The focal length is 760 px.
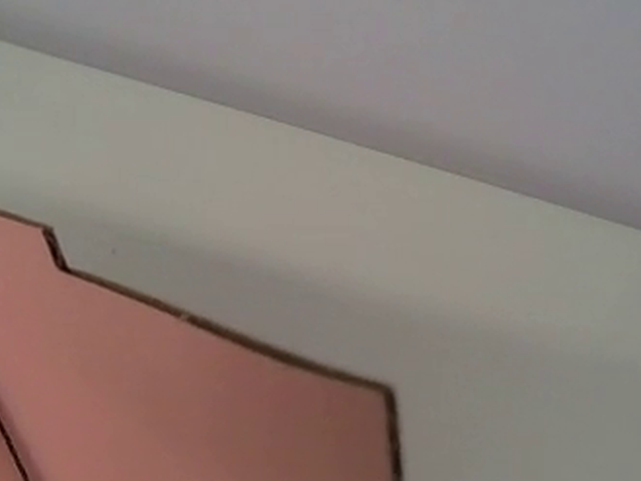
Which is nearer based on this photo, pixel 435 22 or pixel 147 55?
pixel 435 22

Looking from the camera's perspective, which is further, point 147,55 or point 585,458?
point 147,55

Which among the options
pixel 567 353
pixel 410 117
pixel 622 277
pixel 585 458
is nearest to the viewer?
pixel 585 458

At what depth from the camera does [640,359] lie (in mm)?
478

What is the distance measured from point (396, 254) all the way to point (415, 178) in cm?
8.0

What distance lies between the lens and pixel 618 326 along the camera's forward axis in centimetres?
49.6

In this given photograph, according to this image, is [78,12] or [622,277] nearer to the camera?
[622,277]

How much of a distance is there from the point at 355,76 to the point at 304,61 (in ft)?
0.129

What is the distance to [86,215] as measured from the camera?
49.3cm

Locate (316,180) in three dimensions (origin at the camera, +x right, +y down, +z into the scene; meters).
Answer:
(-0.003, -0.042, 0.548)

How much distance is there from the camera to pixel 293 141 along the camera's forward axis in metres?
0.574

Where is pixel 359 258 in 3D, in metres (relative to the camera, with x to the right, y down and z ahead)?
(0.025, 0.012, 0.503)

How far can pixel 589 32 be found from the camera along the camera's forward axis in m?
0.508

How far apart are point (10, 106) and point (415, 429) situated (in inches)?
14.55

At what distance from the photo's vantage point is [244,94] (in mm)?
617

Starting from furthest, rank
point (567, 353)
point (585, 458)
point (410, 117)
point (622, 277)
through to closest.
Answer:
point (410, 117) → point (622, 277) → point (567, 353) → point (585, 458)

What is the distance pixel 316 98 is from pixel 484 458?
0.312 m

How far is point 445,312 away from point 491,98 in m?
0.171

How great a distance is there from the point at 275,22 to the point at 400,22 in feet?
0.299

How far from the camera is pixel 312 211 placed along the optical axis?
0.525 metres

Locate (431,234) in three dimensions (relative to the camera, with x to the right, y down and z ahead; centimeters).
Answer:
(7.6, -0.3, 52.8)

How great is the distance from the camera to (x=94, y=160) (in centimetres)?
52.9

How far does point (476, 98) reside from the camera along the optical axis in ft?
1.848
